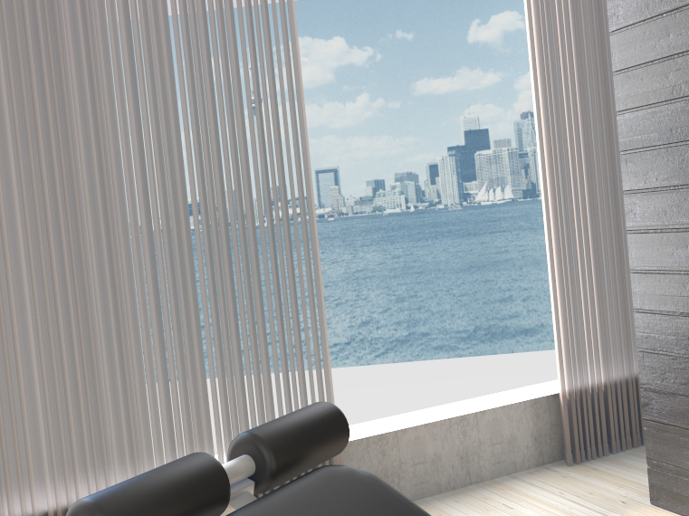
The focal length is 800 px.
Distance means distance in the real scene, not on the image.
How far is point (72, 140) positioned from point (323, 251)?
97.7 ft

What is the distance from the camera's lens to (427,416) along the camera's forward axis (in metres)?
2.95

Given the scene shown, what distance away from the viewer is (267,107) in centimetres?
252

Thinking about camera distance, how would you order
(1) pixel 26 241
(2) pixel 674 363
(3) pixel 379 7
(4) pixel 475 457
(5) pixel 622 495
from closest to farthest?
(1) pixel 26 241
(2) pixel 674 363
(5) pixel 622 495
(4) pixel 475 457
(3) pixel 379 7

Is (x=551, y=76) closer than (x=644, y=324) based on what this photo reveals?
No

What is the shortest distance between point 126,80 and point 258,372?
97 cm

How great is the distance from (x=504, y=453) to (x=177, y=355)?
52.0 inches

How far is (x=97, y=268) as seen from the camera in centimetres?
232

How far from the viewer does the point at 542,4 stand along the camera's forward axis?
117 inches

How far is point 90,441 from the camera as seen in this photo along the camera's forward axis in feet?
7.60

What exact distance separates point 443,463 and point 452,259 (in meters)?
29.0

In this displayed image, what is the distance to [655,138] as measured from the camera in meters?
2.39

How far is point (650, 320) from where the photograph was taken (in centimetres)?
249

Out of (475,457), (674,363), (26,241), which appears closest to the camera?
(26,241)

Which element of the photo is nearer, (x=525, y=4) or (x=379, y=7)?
(x=525, y=4)

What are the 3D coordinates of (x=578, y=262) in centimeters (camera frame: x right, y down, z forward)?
(89, 2, 304)

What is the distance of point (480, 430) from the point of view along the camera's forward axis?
9.69 feet

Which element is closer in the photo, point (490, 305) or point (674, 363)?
point (674, 363)

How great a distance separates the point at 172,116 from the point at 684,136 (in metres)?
1.50

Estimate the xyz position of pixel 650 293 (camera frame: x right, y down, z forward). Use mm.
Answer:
(952, 111, 2479)

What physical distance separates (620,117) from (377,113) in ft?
96.9

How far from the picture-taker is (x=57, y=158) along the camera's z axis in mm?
2279

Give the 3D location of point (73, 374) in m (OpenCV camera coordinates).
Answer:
(-0.77, 0.33, 2.32)
